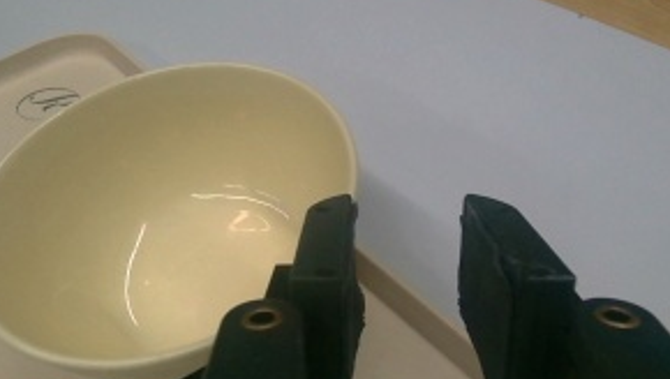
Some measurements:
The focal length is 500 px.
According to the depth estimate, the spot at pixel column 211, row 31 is 342 millimetres from the camera.
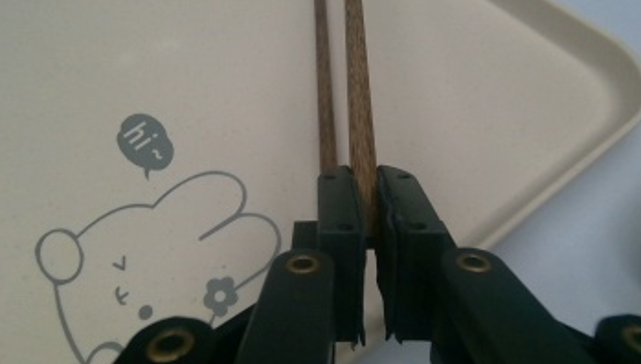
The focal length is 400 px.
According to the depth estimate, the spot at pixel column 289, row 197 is 147 millimetres from the camera.
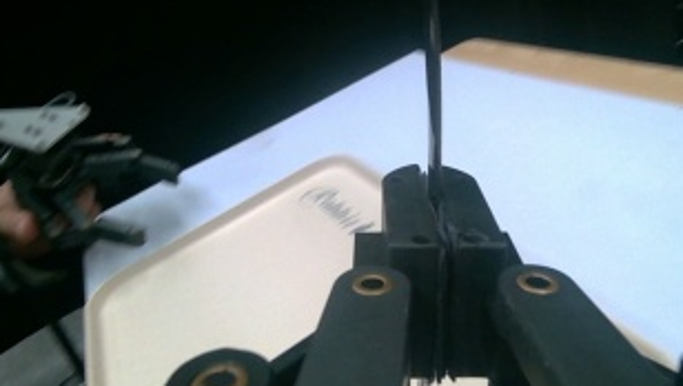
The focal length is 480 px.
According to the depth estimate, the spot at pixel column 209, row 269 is 423 millimetres from the camera.
